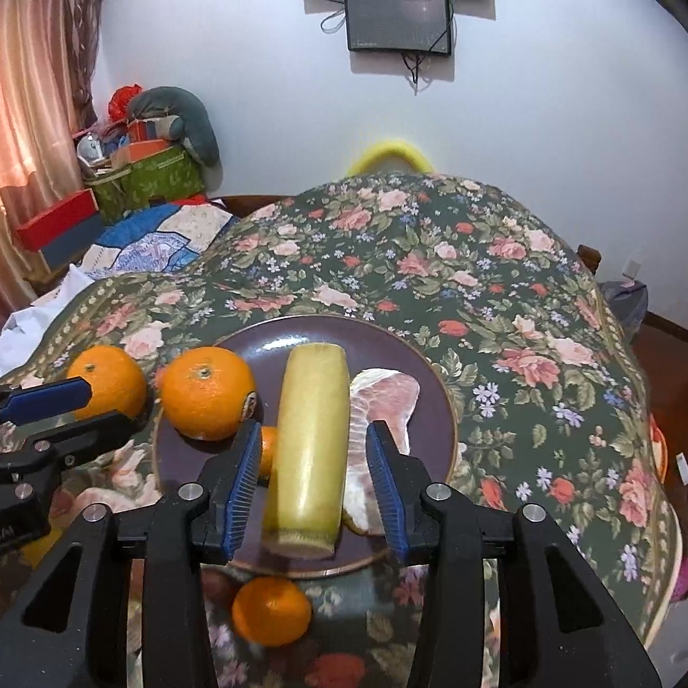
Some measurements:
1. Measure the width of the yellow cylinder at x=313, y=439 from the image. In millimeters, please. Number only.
36
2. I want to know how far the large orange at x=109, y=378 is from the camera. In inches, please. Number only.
7.6
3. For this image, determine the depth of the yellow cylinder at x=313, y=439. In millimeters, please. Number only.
149
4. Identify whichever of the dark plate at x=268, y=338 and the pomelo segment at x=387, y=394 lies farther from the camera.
dark plate
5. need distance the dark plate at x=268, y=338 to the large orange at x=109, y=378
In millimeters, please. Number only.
126
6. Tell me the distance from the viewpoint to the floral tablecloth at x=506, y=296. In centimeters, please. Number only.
32.8
